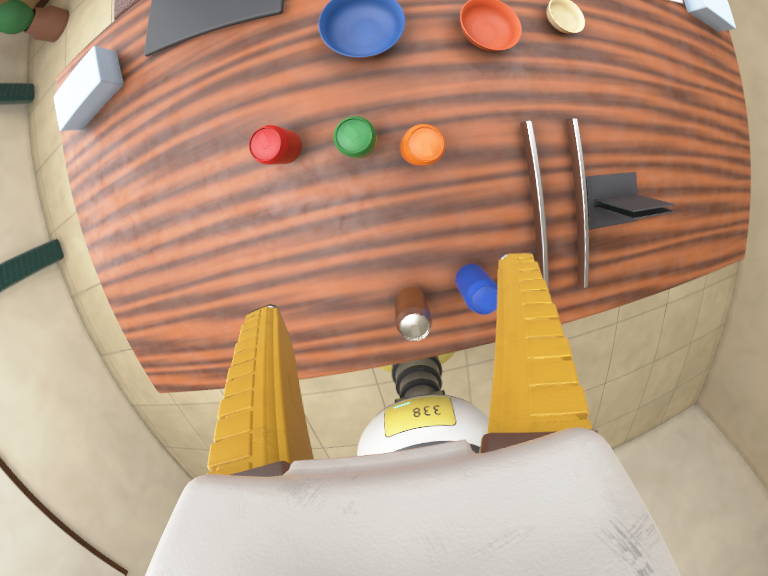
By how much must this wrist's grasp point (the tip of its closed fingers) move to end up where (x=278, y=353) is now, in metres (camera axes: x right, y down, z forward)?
(-0.045, 0.018, -0.052)

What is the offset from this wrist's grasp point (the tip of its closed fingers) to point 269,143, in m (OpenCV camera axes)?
(-0.164, -0.210, 0.214)

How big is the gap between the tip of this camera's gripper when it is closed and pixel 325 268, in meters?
0.417

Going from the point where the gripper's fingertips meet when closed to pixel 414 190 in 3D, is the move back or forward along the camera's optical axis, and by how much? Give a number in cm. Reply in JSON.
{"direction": "forward", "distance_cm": 34.5}

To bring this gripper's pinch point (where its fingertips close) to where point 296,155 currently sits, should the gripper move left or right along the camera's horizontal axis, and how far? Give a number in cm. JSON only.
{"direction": "left", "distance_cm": 14.6}

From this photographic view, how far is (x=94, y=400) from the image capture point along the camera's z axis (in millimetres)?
1467

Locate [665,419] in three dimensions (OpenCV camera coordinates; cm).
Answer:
(279.5, 130.6, 196.8)

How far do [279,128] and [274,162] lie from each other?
0.051m

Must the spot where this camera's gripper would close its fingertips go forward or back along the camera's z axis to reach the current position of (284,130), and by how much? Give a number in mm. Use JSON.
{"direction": "forward", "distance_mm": 227}

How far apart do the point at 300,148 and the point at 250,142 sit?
0.102 m

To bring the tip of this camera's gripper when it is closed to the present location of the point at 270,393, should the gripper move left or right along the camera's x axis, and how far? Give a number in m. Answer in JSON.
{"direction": "left", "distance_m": 0.040}

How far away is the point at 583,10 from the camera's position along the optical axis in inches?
13.76

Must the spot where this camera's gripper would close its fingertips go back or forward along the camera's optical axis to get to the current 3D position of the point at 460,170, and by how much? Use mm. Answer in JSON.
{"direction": "forward", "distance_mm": 330}

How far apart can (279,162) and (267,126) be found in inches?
2.37

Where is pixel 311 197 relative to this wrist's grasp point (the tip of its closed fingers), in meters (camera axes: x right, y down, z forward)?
(-0.130, -0.166, 0.349)

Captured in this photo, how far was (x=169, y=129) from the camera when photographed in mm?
453

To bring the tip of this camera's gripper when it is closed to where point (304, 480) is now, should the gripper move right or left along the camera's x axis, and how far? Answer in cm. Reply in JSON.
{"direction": "left", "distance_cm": 1.7}

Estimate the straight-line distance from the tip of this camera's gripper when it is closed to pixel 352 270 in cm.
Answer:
40.8

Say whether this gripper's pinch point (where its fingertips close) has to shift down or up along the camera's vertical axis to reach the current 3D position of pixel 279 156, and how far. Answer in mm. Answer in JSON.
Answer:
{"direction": "up", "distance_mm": 195}

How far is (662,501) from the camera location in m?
1.340
